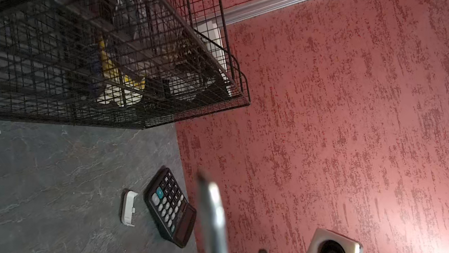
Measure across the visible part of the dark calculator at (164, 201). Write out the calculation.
True span ≈ 15.5 cm
Endpoints: (152, 181), (188, 238)
Apparent span = √((188 - 152)² + (238 - 181)²) = 67 px
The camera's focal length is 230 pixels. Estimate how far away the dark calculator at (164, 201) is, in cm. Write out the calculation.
Depth = focal length × true span / apparent span = 230 × 15.5 / 67 = 53.2 cm
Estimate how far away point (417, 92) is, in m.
0.642
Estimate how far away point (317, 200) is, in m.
0.685
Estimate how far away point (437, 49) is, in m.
0.633
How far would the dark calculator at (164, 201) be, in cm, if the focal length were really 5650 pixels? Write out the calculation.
Depth = focal length × true span / apparent span = 5650 × 15.5 / 67 = 1307.1 cm
